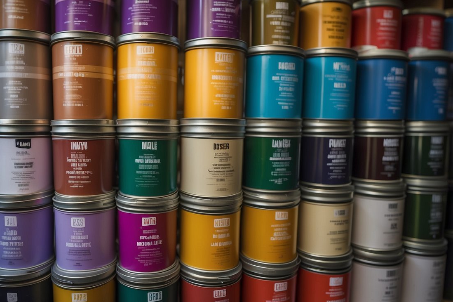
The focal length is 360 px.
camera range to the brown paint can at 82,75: 57 centimetres
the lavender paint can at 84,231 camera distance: 58 centimetres
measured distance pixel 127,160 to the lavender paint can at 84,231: 13 centimetres
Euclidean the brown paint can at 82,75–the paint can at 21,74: 10 centimetres
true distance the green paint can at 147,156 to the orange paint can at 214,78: 17 centimetres
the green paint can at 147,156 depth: 58 centimetres
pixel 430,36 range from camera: 71 centimetres
